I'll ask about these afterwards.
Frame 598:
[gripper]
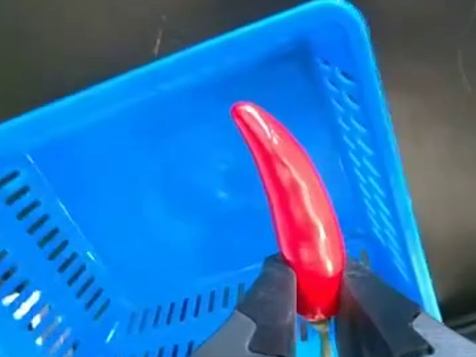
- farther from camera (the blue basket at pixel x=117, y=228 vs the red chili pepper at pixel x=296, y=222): blue basket
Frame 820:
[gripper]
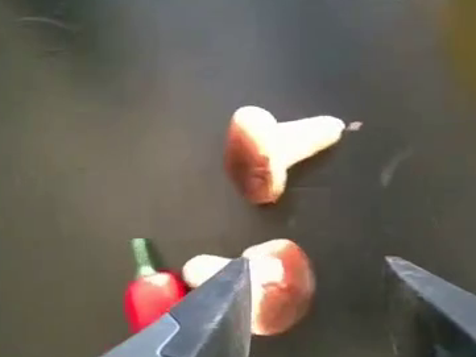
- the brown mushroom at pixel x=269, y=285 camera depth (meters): 0.13
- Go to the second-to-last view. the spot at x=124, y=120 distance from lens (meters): 0.18
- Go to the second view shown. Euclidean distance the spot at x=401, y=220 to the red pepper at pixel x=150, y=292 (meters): 0.08
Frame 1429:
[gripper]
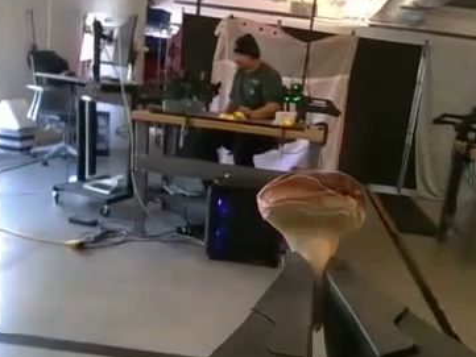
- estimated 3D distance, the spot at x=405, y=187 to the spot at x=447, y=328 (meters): 2.68
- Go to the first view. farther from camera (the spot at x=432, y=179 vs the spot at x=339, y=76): spot at x=432, y=179
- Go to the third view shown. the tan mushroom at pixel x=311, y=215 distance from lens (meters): 0.10
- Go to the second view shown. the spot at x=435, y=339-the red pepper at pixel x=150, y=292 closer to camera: spot at x=435, y=339
